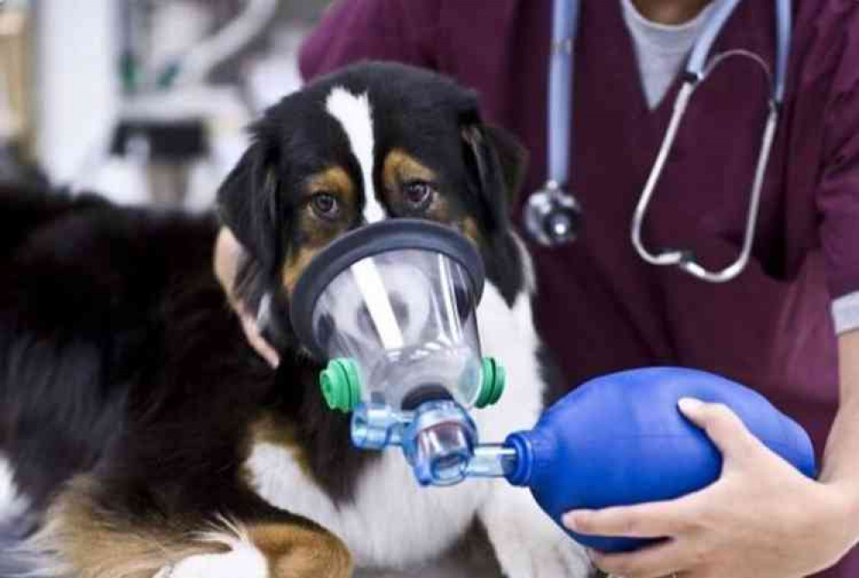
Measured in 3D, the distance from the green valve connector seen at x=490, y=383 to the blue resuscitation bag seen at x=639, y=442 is 0.10 meters.
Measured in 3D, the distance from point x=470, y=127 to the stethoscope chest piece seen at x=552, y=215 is 0.24 meters.
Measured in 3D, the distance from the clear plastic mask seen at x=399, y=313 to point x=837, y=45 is 0.51 meters.
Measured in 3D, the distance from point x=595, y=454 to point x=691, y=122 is 0.52 meters.
